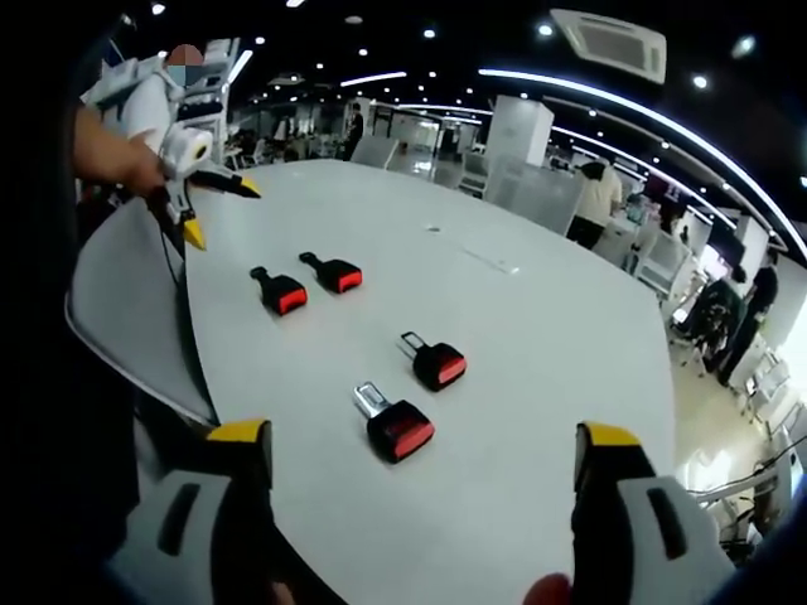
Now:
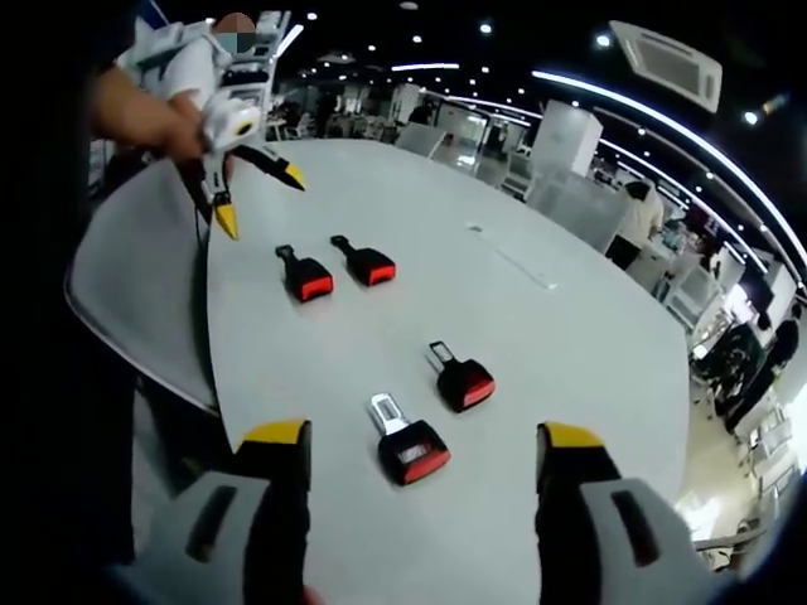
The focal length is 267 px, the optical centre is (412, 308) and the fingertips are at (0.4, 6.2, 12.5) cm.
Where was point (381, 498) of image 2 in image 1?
[375, 477]
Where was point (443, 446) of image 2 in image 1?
[427, 421]
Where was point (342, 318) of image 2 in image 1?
[318, 325]
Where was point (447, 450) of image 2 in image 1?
[431, 424]
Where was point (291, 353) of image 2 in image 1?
[276, 360]
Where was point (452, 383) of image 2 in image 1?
[426, 366]
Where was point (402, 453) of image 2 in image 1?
[391, 431]
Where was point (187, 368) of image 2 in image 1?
[181, 383]
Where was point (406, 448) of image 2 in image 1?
[393, 426]
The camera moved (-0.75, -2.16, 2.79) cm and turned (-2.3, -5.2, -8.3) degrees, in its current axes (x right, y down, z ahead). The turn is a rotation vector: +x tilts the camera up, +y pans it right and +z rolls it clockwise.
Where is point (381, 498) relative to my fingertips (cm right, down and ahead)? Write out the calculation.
Match in image 1: (375, 477)
Lens distortion: too large to triangulate
Depth: about 17.7 cm
Right of the camera: about -2.5 cm
Down from the camera: about 15.6 cm
Offset = (right, down, depth) - fingertips = (-2.5, 15.6, 17.7) - (0.4, 6.2, 12.5) = (-2.9, 9.4, 5.2) cm
Between the fingers? no
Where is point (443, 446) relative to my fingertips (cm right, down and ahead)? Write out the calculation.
Match in image 1: (427, 421)
Lens distortion: too large to triangulate
Depth: about 20.1 cm
Right of the camera: about 2.6 cm
Down from the camera: about 11.6 cm
Offset = (right, down, depth) - fingertips = (2.6, 11.6, 20.1) - (0.4, 6.2, 12.5) = (2.2, 5.4, 7.6) cm
Between the fingers? no
